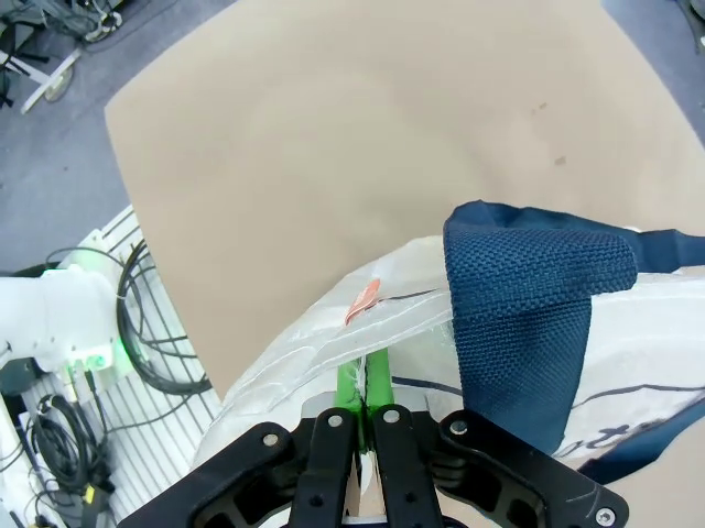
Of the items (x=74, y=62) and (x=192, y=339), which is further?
(x=74, y=62)

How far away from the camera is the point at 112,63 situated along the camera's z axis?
1.51 m

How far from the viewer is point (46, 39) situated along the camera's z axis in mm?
1620

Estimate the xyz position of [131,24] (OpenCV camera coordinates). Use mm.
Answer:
(-1119, -1248, 1511)

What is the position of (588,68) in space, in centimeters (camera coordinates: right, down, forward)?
(25.1, -21.7, 33.4)

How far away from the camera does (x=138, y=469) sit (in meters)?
0.55

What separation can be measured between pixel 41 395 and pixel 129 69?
5.088 ft

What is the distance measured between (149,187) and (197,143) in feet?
0.26

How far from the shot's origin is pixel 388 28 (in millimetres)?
373

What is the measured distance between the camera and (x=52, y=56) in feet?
5.21

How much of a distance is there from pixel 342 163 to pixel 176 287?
21.8cm

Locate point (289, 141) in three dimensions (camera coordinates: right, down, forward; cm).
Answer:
(-6.5, -13.2, 38.5)

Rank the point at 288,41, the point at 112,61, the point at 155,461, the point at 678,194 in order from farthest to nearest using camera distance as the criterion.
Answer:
the point at 112,61, the point at 155,461, the point at 288,41, the point at 678,194

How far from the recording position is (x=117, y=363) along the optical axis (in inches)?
21.79

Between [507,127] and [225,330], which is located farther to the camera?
[225,330]

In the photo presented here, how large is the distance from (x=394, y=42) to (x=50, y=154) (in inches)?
79.75

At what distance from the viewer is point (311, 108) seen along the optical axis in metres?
0.38

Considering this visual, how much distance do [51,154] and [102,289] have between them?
5.411 feet

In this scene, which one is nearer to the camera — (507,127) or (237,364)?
(507,127)

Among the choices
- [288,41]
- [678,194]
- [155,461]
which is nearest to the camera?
[678,194]

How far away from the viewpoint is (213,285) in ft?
1.29

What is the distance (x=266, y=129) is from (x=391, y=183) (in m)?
0.14

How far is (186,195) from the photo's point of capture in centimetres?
40.3
